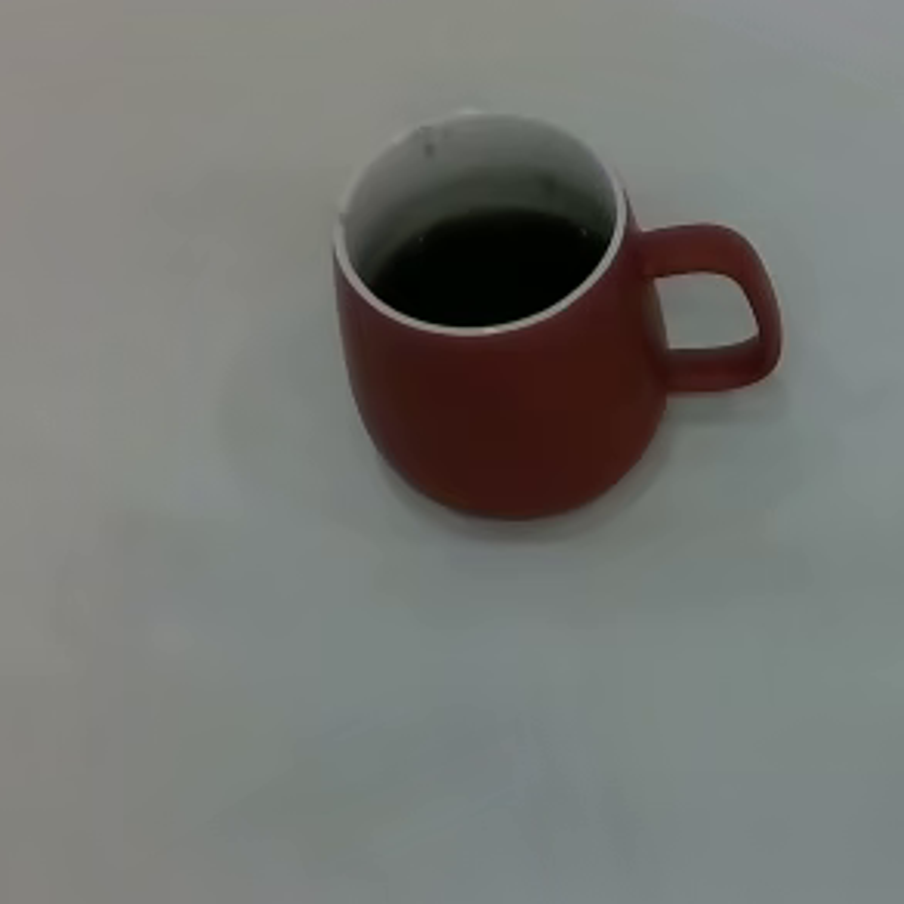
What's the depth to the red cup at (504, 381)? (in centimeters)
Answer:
Roughly 50.7 cm from the viewpoint.
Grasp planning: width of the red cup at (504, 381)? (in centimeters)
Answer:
About 10.0 cm across.
